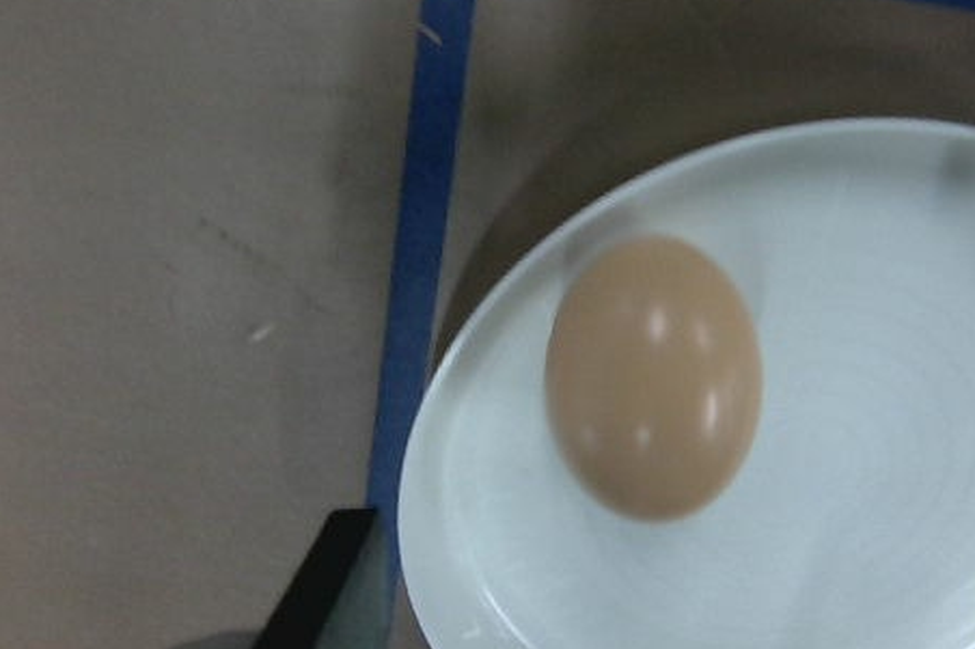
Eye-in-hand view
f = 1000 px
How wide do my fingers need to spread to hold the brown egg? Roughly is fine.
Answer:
0.05 m
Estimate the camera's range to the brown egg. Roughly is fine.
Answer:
Its depth is about 0.21 m.
